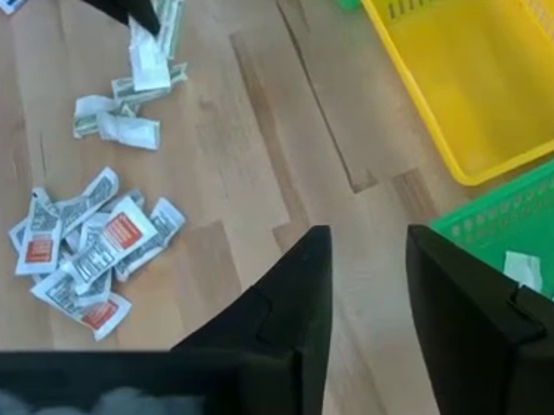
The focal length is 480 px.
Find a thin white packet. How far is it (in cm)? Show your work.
Location: (37, 260)
Edges: (35, 274), (50, 203)
Size in pixels = √((50 - 35)² + (274 - 203)²) = 73 px
Physical size ≈ 4.9 cm
Distance = focal length × physical size / size in pixels = 480 × 4.9 / 73 = 32.2 cm
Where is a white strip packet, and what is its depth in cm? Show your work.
Location: (131, 231)
Edges: (69, 273), (143, 214)
Size in pixels = √((143 - 69)² + (273 - 214)²) = 95 px
Physical size ≈ 5.9 cm
Distance = focal length × physical size / size in pixels = 480 × 5.9 / 95 = 29.8 cm
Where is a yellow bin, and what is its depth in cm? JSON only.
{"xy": [529, 70], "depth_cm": 30.6}
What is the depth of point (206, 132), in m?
0.343
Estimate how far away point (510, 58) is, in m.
0.312
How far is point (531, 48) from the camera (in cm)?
31.0
